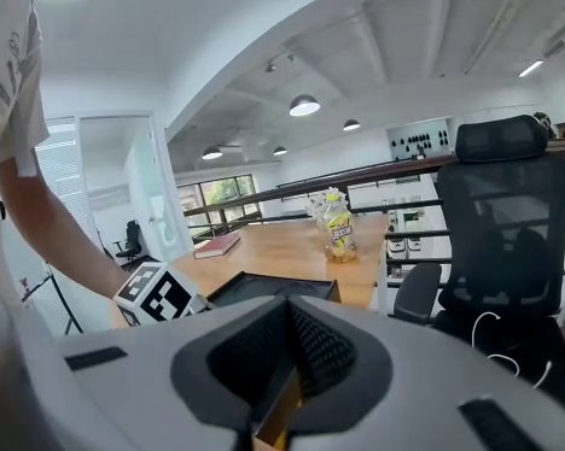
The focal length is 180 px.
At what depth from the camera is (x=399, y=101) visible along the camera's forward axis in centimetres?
409.7

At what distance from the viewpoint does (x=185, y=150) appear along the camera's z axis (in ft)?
14.891

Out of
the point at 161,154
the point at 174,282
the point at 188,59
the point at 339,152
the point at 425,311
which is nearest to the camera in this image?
the point at 174,282

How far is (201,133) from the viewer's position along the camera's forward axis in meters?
4.569

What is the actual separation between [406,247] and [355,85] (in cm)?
476.4

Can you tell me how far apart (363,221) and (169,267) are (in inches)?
32.48

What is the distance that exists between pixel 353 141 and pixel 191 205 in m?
5.792

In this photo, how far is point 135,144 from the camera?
94.38 inches

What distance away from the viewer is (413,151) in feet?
16.480

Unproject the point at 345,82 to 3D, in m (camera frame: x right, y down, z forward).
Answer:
(1.669, -3.792, 3.857)

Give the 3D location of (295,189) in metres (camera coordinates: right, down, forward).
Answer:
(0.090, -0.255, 1.287)

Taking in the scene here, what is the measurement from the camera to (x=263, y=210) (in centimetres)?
777.6

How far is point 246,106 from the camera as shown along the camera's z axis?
4197 millimetres

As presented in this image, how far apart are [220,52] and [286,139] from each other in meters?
5.319

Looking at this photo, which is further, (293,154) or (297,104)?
(293,154)

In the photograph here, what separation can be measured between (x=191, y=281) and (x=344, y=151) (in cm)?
661.1

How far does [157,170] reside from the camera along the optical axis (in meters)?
2.116

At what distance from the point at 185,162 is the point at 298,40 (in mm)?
4098

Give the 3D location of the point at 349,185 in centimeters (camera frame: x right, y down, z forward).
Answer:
(41.0, -24.5, 105.6)

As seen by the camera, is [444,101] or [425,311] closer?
[425,311]

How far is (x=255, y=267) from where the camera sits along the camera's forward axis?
0.657m

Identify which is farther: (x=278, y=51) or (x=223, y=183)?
(x=223, y=183)

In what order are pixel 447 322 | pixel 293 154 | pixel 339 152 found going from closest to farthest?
pixel 447 322, pixel 339 152, pixel 293 154
